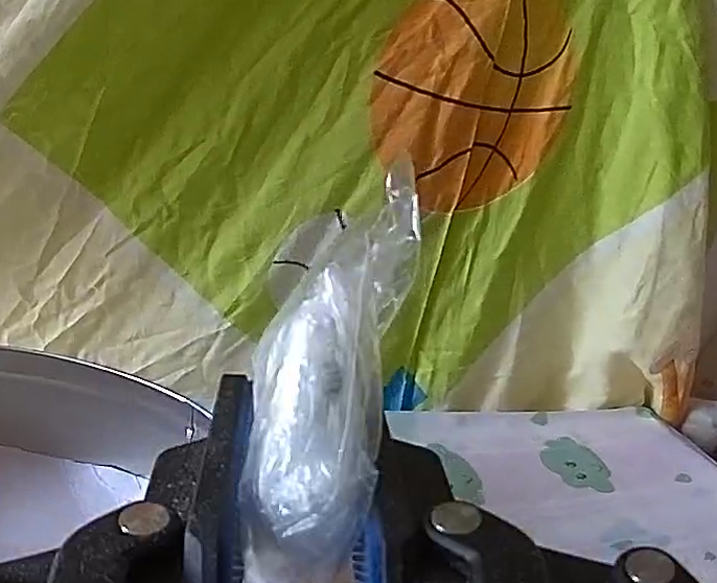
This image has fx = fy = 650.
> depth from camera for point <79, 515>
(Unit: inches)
Around 10.5in
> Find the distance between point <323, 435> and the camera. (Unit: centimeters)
Around 8.9cm
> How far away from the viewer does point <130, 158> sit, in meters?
Around 0.359m
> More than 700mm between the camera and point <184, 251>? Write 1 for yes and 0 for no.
0
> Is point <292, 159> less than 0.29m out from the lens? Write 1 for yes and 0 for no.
0
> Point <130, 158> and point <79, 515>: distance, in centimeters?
Around 20.8cm
